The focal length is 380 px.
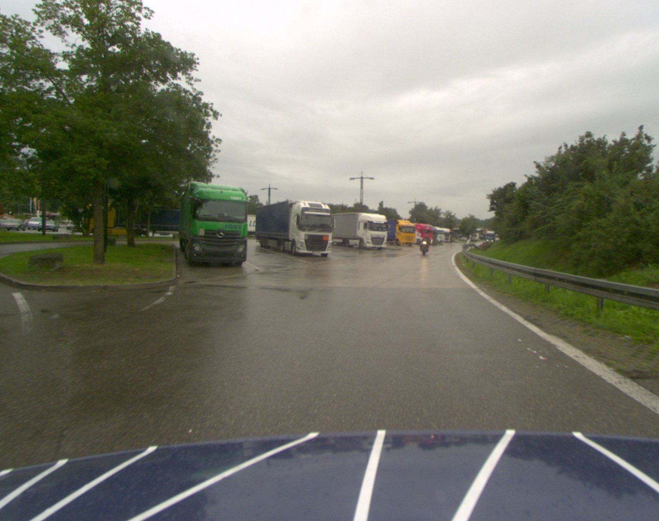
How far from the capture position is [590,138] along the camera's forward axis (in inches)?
498

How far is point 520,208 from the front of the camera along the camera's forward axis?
25019mm

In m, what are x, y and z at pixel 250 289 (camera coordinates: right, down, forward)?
(-2.28, 0.85, 12.03)

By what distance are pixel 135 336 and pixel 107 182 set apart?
11.2 m

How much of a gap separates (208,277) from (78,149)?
586 centimetres

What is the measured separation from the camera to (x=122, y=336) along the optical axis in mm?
7047

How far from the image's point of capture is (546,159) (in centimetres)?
1334

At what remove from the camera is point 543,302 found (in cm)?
812

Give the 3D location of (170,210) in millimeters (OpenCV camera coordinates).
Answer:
(-19854, -6601, 52281)

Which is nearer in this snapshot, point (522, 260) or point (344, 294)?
point (344, 294)

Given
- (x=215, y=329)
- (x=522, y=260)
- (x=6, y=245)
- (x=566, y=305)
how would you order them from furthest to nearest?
(x=6, y=245)
(x=522, y=260)
(x=566, y=305)
(x=215, y=329)

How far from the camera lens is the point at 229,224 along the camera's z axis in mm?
18007

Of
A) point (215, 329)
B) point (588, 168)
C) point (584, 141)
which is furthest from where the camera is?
point (584, 141)

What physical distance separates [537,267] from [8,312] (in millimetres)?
17986

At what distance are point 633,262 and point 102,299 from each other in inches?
575

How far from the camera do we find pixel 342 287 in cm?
1244

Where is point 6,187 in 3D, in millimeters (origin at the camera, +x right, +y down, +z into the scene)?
(-24784, -5822, 33565)

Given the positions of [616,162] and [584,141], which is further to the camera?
[584,141]

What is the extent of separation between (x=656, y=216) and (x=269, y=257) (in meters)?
20.9

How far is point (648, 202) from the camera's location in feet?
32.6

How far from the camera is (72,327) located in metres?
7.71

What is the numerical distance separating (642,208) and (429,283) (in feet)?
22.1

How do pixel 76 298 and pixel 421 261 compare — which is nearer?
pixel 76 298
